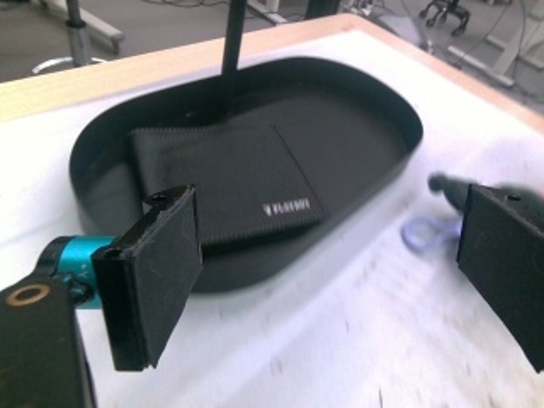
1. How far away does the wallet seen at (x=226, y=182) sit from the point where this was shot? Report lengths in m.
0.242
2. Nearer to camera: the tray seen at (x=362, y=94), or the point at (x=294, y=247)?
point at (x=294, y=247)
3. how far between the wallet seen at (x=226, y=182) and the tray seen at (x=362, y=94)
Report lengths in m.
0.196
4. how much further is the point at (x=475, y=123) than the point at (x=303, y=218) from the cam
Report lengths in m.
0.191
